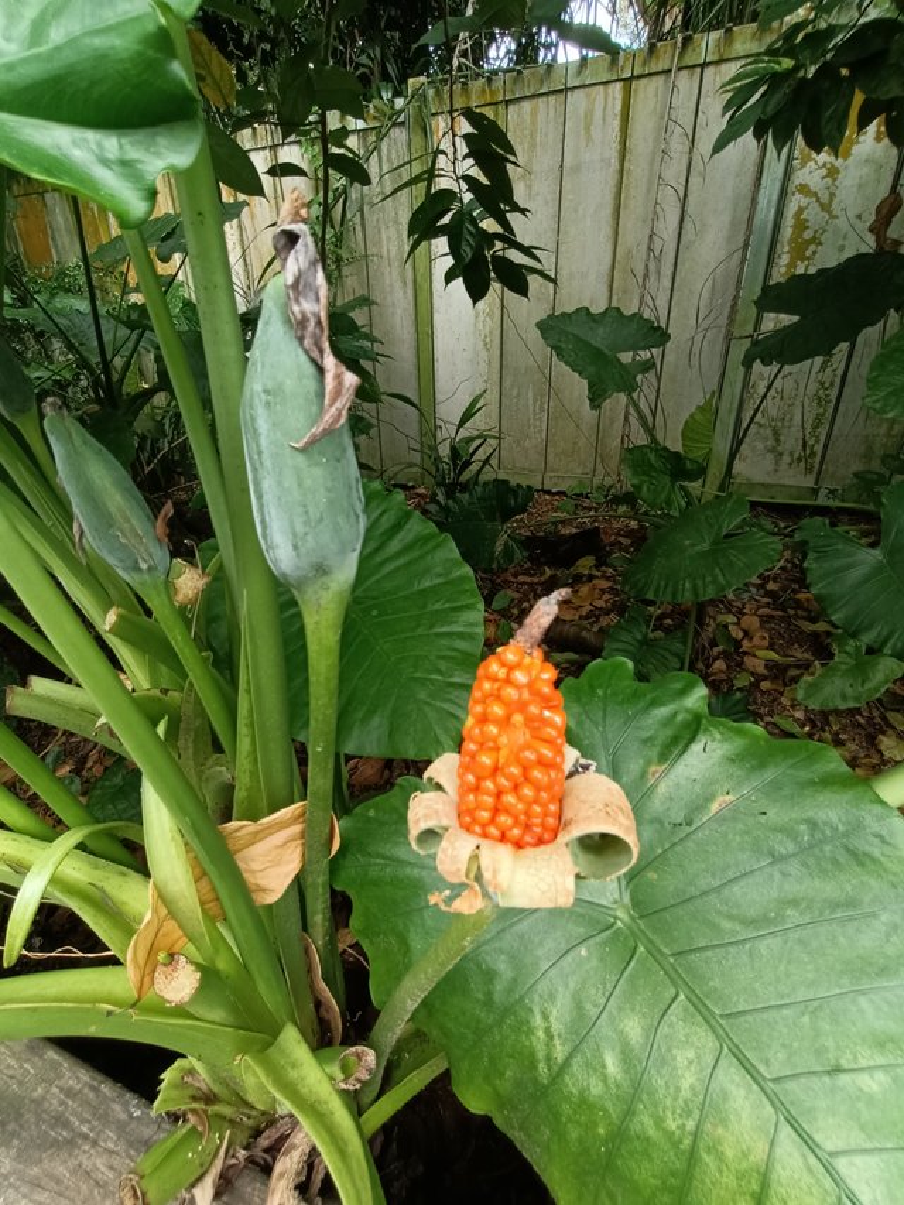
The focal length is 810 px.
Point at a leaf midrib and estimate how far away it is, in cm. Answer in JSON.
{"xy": [728, 1041], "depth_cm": 48.2}
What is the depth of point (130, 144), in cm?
31.7
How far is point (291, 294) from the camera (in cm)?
34.0
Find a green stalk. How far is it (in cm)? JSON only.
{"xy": [235, 469], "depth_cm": 46.5}
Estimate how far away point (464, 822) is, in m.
0.374
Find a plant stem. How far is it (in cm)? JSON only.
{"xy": [324, 767], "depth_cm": 47.0}
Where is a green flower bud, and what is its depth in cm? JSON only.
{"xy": [293, 472], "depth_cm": 37.8}
